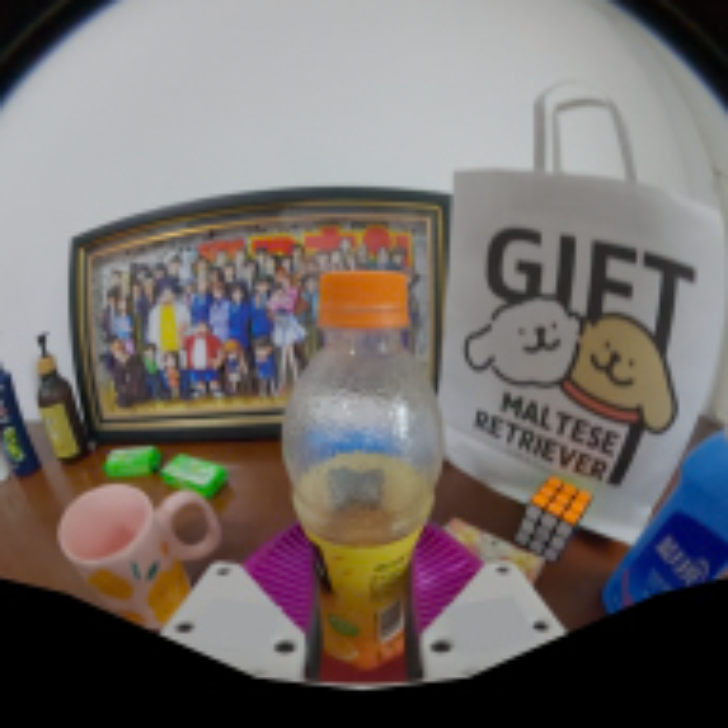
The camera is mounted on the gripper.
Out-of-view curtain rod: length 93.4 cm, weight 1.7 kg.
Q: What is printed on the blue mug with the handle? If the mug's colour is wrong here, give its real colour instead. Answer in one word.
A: Pink
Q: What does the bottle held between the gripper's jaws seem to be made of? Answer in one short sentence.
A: It seems to be made of clear plastic.
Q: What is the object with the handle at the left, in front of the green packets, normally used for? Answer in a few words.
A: Drinking hot or cold drinks
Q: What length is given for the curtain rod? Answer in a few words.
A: 93.4 cm
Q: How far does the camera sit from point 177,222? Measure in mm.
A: around 396 mm
